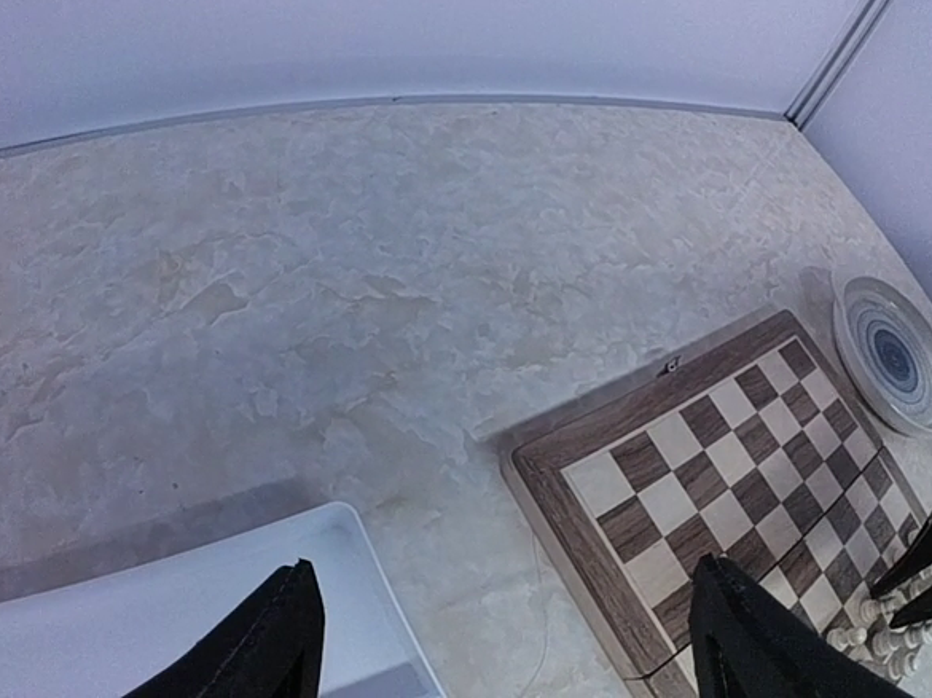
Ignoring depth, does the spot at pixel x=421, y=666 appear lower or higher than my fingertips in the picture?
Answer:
lower
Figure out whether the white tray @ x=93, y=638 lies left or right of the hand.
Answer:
left
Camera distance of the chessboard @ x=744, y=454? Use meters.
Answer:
around 0.336 meters
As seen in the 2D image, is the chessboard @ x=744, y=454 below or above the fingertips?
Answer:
above
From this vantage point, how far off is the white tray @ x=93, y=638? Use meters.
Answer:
around 0.196 meters
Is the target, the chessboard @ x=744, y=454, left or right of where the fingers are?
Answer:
right
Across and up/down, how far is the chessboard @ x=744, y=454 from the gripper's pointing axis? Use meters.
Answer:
0.161 meters to the right / 0.142 meters down
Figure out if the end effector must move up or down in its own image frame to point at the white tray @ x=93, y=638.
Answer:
down
